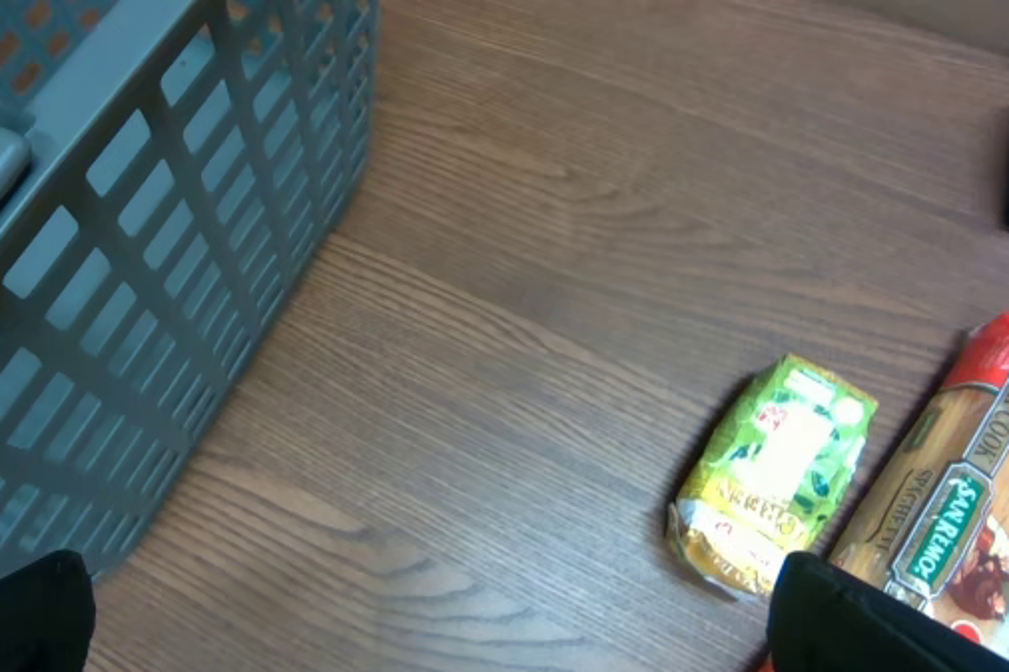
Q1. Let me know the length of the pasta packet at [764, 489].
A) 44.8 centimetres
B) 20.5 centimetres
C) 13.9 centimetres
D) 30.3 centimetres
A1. C

